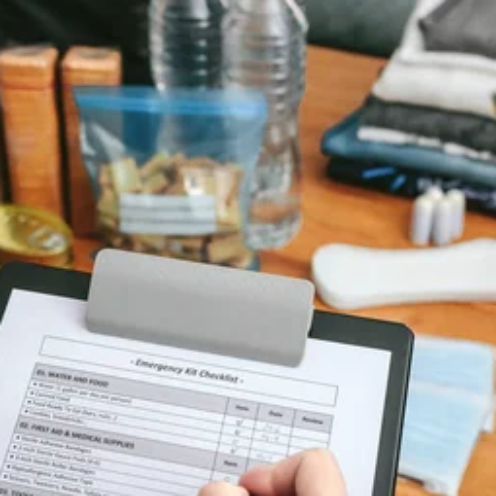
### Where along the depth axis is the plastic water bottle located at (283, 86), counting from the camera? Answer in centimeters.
~121.9 centimeters.

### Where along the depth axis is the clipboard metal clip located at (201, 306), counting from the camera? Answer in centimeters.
~88.6 centimeters.

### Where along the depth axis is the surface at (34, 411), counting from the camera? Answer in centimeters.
~88.6 centimeters.

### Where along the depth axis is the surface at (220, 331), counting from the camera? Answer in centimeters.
~88.3 centimeters.

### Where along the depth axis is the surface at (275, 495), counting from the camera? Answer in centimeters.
~83.2 centimeters.

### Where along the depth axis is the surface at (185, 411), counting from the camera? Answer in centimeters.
~87.2 centimeters.

